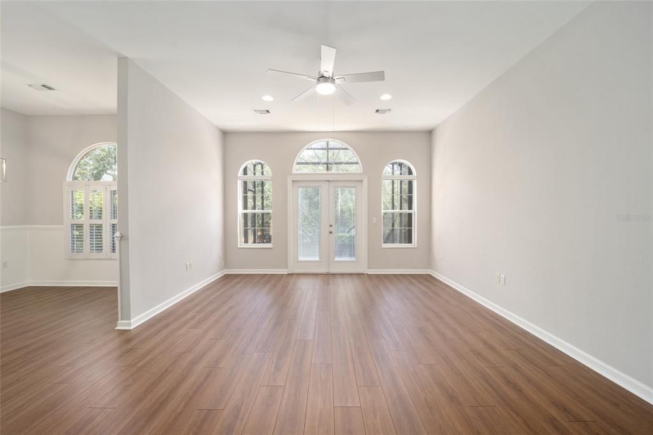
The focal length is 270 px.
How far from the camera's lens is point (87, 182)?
4.81 meters

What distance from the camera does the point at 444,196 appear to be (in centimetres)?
523

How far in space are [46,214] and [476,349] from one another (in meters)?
6.95

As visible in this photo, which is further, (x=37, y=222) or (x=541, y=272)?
(x=37, y=222)

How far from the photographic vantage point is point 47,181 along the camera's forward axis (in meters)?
4.91

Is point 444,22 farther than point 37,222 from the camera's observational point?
No

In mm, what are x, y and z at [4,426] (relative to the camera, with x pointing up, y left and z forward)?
(-1248, 1922, 1630)

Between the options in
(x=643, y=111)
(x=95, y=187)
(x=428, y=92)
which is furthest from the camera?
(x=95, y=187)

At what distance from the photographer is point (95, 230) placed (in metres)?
4.86

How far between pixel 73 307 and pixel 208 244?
2.00 metres

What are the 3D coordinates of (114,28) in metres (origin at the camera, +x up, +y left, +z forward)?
(1.81, 2.03, 2.62)

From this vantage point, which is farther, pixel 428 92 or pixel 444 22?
pixel 428 92

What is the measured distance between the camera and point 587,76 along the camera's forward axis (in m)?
2.33

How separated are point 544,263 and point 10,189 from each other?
789 cm

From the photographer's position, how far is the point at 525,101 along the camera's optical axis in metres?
3.03

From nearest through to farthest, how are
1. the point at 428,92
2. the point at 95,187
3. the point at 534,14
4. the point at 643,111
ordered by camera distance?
the point at 643,111, the point at 534,14, the point at 428,92, the point at 95,187

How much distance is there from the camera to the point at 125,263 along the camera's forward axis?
307 cm

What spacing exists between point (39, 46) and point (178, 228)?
8.08ft

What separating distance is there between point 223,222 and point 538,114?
18.1ft

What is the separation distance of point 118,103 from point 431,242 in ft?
18.7

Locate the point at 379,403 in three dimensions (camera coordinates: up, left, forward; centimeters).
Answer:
(-125, -35, 183)

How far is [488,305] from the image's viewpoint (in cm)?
370

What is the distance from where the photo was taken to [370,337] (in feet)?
9.27
